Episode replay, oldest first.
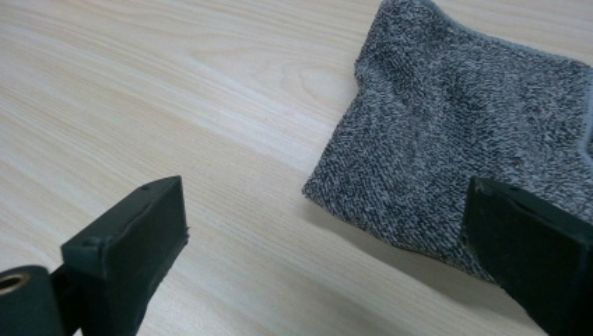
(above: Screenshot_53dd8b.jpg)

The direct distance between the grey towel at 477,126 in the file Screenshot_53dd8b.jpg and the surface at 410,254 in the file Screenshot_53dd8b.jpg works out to 7.1 centimeters.
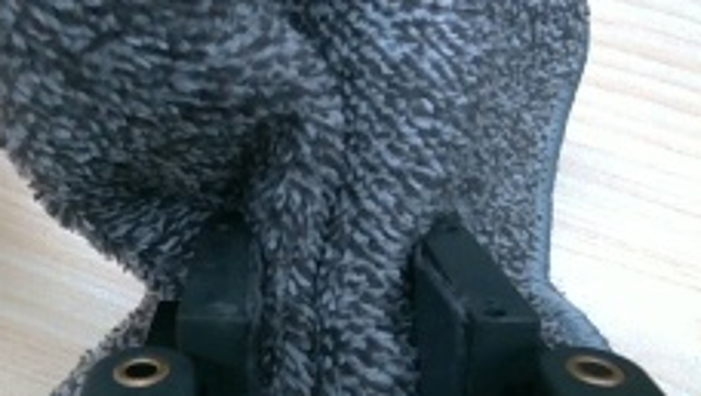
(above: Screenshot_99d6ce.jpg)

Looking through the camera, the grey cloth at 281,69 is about 7.9 centimeters away.
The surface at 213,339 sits 7.0 centimeters from the camera.
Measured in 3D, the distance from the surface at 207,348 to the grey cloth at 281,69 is 3.3 centimeters.
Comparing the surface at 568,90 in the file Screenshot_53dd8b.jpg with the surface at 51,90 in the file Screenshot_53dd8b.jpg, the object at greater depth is the surface at 51,90 in the file Screenshot_53dd8b.jpg.
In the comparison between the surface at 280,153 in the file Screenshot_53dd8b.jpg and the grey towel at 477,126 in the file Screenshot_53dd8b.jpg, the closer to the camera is the grey towel at 477,126 in the file Screenshot_53dd8b.jpg.
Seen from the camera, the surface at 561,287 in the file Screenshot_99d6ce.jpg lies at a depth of 20.0 centimeters.
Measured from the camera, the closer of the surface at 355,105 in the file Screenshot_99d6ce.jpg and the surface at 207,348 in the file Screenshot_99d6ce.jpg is the surface at 207,348 in the file Screenshot_99d6ce.jpg.
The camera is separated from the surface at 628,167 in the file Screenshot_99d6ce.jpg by 22.3 centimeters.
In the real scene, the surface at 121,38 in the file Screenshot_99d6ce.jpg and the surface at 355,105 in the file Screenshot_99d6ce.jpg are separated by 3.3 centimeters, point to point.
